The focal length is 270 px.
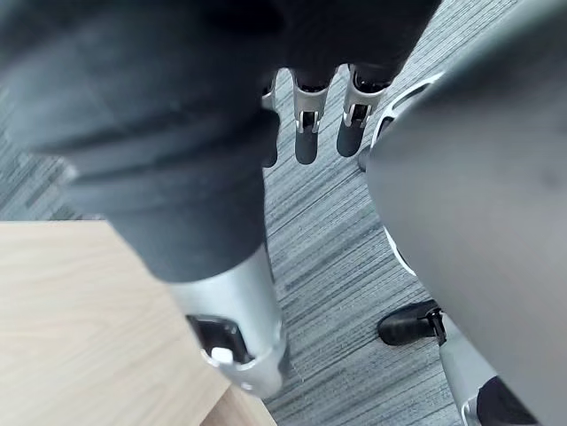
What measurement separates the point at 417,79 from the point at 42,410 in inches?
31.54

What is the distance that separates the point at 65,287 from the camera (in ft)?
1.368

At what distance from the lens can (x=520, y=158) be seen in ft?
0.232

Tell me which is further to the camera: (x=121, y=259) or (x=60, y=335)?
(x=121, y=259)

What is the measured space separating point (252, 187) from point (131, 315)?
52.0 cm

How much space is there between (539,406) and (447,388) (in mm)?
592

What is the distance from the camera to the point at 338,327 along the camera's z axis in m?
0.594

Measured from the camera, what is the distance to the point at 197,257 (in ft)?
0.193

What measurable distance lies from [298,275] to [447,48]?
56.3 centimetres

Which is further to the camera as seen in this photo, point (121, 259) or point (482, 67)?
point (121, 259)

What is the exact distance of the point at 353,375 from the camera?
58.5cm

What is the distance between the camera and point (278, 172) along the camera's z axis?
24.79 inches

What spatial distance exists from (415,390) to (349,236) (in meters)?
0.341

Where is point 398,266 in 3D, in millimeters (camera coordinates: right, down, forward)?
(259, 92, 564)

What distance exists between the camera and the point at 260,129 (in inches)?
2.28

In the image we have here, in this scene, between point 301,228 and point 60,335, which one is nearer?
point 60,335

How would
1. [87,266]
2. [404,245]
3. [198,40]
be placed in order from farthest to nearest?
[87,266]
[404,245]
[198,40]

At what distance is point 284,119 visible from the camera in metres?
0.626

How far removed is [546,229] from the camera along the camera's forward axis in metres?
0.068

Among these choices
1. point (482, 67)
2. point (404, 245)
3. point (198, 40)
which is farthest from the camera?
point (404, 245)

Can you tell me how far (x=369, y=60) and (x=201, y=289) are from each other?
0.083m

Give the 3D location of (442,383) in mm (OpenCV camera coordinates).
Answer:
(337, 324, 538)

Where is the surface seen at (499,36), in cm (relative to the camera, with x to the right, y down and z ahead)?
(6.7, -5.6, 7.9)
